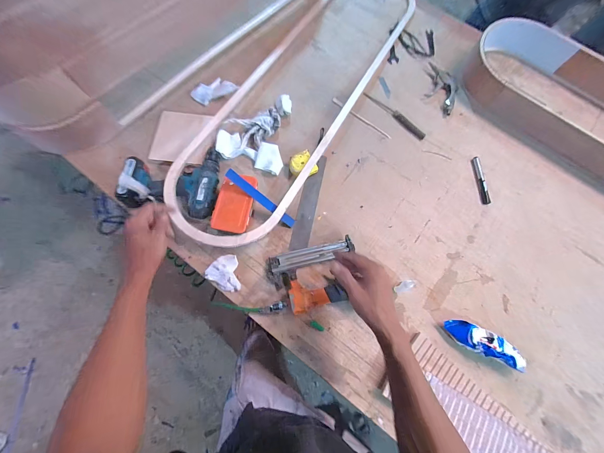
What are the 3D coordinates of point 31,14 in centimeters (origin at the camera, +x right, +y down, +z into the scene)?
(-46.7, -36.6, 45.8)

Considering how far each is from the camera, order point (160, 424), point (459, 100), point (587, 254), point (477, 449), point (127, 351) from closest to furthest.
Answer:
point (127, 351)
point (477, 449)
point (587, 254)
point (459, 100)
point (160, 424)

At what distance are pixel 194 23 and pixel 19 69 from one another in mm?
399

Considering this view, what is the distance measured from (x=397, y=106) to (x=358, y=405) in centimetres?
79.6

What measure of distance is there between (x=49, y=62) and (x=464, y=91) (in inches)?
40.52

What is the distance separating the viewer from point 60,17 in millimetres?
491

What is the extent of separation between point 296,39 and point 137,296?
864mm

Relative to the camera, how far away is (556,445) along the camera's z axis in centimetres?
55.2

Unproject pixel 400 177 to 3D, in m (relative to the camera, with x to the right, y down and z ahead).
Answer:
(0.272, -0.135, 0.735)

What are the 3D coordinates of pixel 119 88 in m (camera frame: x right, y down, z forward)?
(-0.450, -0.340, 0.655)

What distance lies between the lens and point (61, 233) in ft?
4.49

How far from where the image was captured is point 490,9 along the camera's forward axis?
0.96m

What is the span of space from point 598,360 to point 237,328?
1245 millimetres

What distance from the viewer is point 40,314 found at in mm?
1262

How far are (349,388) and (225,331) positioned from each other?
0.91 metres

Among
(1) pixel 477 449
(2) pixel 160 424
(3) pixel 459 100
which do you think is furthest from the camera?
(2) pixel 160 424

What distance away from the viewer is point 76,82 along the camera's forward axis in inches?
22.32

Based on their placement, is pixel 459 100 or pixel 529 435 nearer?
pixel 529 435

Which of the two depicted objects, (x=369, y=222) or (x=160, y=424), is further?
(x=160, y=424)

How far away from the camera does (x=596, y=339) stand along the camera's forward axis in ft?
2.06

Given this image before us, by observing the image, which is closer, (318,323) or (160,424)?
(318,323)

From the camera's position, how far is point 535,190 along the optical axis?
734 mm

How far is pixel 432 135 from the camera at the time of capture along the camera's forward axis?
77.8 cm
